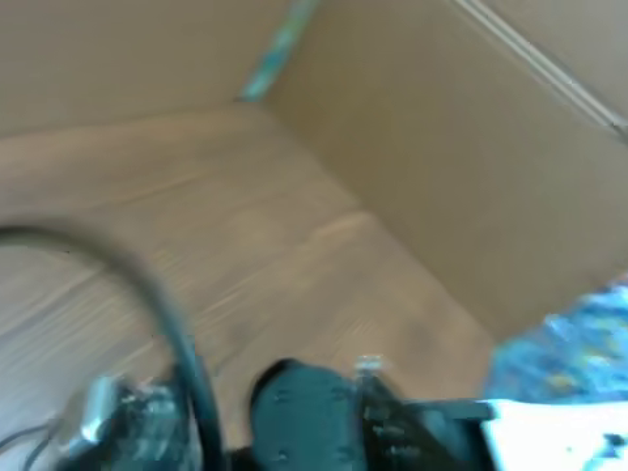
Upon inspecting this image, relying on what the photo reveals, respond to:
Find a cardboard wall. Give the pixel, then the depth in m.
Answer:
(488, 172), 0.872 m

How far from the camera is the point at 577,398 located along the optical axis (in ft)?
3.12

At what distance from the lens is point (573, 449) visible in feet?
0.81

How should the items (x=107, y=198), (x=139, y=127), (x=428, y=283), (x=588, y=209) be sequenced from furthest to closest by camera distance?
(x=428, y=283)
(x=588, y=209)
(x=139, y=127)
(x=107, y=198)

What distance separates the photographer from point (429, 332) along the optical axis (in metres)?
0.85

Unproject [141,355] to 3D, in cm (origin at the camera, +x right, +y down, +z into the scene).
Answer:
(-20.8, 14.4, 49.5)

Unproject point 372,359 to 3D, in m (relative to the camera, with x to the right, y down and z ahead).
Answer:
(0.094, 0.205, 0.713)

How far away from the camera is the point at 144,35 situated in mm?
649

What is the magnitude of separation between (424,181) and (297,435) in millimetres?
812

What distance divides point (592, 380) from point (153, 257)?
2.990 feet

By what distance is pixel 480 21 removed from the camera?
31.42 inches

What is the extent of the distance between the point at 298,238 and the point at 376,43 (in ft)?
1.46

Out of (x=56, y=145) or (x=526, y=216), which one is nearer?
(x=56, y=145)

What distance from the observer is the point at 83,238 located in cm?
54.7

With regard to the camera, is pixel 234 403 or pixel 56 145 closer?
pixel 234 403

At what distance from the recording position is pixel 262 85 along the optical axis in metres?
1.05

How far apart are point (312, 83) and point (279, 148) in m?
0.17

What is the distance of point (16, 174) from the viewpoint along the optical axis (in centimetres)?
54.8
